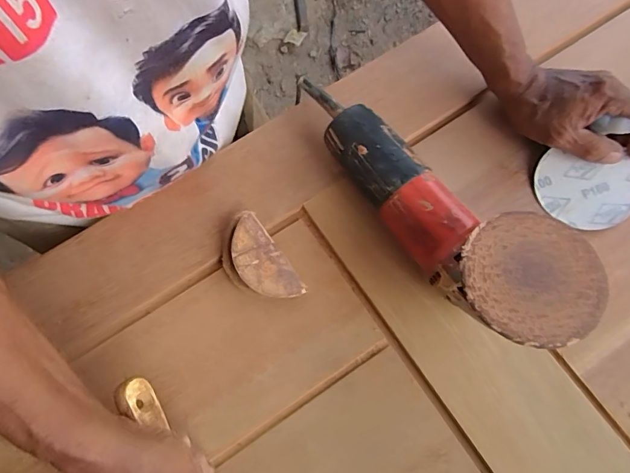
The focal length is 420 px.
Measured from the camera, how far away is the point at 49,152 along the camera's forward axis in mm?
270

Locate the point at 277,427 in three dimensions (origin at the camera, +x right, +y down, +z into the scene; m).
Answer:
(-0.034, 0.174, 0.379)

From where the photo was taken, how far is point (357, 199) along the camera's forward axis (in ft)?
1.44

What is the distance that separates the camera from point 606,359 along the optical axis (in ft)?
1.24

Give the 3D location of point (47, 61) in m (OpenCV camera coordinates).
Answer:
(-0.132, -0.086, 0.205)

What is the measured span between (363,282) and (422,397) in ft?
0.38

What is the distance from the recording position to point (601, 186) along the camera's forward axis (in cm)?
42.5

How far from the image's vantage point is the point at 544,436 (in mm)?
354

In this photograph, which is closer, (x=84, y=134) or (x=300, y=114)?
(x=84, y=134)

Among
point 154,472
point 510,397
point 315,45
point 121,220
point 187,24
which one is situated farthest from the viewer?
point 315,45

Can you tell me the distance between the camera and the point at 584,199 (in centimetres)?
42.4

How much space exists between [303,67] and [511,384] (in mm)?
1345

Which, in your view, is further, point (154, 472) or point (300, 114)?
point (300, 114)

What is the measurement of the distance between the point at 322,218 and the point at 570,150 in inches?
10.06

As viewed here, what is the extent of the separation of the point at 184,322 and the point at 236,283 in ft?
0.21

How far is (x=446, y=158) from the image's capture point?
454 mm

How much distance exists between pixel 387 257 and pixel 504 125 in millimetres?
203

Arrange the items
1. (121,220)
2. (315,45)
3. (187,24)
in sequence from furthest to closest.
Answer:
1. (315,45)
2. (121,220)
3. (187,24)

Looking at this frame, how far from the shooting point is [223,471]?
36.6 cm

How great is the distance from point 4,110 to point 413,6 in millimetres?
1618

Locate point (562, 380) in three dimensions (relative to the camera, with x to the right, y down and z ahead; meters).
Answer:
(0.220, 0.128, 0.371)

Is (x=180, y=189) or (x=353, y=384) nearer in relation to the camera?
(x=353, y=384)

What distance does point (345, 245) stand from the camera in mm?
424
